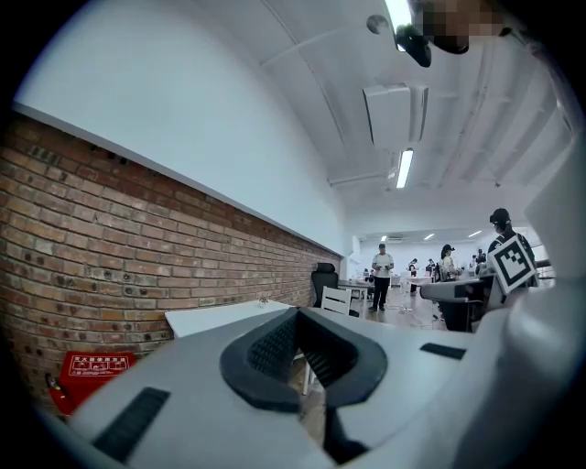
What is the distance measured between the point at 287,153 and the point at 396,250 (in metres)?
6.634

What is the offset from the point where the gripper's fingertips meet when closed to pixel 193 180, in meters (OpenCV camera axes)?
(-0.515, -0.332, 0.469)

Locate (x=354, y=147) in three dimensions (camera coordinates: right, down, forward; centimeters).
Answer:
(111.2, -164.3, 216.7)

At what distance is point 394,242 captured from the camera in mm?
5674

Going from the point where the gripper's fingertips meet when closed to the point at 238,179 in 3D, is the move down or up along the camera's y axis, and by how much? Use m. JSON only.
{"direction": "up", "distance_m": 0.420}

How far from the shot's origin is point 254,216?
1.116 metres

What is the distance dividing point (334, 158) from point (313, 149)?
599mm

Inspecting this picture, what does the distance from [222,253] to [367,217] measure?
12.016 feet

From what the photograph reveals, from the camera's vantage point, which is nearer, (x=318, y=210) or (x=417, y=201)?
(x=318, y=210)

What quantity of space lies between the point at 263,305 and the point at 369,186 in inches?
138.78

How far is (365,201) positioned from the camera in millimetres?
3546

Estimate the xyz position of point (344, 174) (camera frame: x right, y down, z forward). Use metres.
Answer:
(1.073, -1.314, 2.706)

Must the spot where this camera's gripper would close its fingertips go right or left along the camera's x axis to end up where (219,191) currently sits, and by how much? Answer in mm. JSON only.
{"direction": "left", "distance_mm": 428}

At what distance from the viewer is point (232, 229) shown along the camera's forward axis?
36.49 inches

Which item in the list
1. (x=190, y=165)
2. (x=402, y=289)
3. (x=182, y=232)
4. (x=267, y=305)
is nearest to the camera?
(x=190, y=165)

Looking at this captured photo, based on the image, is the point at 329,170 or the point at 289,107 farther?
the point at 329,170

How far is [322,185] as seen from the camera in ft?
7.578

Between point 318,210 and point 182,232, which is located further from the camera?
point 318,210

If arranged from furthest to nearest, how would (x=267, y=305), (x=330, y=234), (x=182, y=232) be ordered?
(x=330, y=234) → (x=267, y=305) → (x=182, y=232)

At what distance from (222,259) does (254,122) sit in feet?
3.602

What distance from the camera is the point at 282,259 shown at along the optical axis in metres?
1.426

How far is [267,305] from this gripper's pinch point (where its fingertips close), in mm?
989

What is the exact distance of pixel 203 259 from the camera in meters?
0.732

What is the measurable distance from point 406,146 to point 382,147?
1.205 feet

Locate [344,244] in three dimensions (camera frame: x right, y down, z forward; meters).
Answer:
(1.353, 0.218, 3.579)

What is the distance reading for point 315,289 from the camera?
1.922 metres

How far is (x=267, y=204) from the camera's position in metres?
1.059
